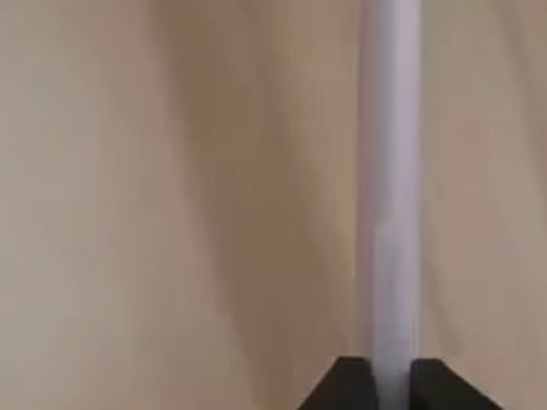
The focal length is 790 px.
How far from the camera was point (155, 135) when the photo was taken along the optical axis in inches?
7.47

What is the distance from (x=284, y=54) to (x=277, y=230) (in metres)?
0.04

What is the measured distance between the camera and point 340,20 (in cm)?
20.2

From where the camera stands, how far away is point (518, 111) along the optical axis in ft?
0.67

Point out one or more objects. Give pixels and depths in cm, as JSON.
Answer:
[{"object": "pale pencil", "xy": [391, 101], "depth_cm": 11.5}]

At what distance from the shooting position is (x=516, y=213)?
197 millimetres

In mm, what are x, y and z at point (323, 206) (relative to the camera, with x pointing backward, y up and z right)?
(-191, -1, 12)

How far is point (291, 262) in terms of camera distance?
0.19 metres

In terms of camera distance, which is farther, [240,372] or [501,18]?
[501,18]

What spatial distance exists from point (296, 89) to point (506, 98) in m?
0.06

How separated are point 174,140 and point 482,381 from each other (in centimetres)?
9.4

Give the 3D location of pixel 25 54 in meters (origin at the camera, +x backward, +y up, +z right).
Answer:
(-0.190, 0.035, -0.057)

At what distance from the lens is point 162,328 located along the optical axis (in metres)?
0.18

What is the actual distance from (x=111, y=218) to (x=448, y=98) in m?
0.09

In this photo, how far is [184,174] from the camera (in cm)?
18.8

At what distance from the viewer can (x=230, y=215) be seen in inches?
7.38
